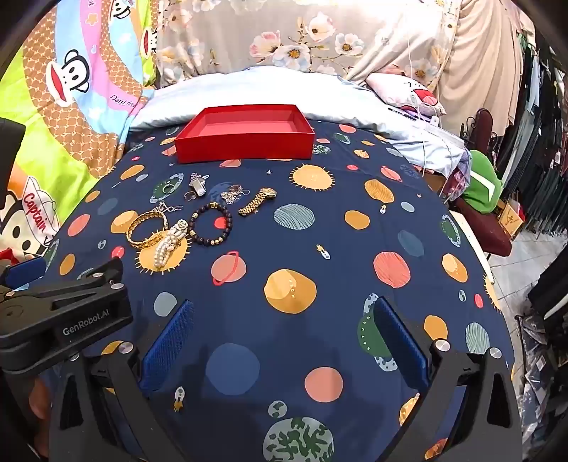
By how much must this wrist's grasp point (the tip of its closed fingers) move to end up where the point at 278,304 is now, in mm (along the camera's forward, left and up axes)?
(58, 7, -20)

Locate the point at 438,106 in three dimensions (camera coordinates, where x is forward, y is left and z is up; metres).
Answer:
(0.805, -0.827, 0.712)

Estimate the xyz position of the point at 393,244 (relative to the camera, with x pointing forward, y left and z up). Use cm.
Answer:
(24.5, -13.2, -0.7)

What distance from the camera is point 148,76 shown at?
2.337 feet

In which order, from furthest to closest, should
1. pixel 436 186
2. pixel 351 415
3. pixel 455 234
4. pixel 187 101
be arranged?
pixel 436 186 > pixel 187 101 > pixel 455 234 > pixel 351 415

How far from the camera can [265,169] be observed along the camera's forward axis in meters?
0.340

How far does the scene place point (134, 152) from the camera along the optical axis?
1.322ft

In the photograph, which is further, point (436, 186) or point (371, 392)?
point (436, 186)

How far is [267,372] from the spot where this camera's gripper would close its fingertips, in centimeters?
6.8

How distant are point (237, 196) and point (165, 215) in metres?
0.101

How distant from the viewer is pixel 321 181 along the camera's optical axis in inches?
12.87

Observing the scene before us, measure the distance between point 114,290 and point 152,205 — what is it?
0.735 feet

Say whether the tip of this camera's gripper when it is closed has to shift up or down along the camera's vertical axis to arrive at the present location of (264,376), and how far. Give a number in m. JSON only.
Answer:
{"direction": "down", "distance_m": 0.067}

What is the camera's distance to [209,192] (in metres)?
0.293

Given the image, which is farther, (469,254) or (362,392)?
(469,254)

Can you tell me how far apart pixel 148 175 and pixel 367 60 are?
130.6 cm

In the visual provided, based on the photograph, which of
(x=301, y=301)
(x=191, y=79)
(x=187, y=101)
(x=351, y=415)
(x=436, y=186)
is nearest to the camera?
(x=351, y=415)

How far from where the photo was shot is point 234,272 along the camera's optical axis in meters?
0.207

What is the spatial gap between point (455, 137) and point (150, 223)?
3.265ft

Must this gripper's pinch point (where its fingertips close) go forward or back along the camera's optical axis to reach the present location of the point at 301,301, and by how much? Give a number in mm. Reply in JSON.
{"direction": "forward", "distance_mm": 61}

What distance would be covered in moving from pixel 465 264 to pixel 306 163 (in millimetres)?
300

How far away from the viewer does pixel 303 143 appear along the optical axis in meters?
0.347

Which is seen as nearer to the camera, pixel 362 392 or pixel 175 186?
pixel 362 392

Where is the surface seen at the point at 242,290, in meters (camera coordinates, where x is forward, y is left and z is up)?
(0.195, 0.039, -0.046)

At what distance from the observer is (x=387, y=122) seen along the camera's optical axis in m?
0.553

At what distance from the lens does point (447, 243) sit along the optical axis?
253 mm

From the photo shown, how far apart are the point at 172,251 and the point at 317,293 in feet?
0.517
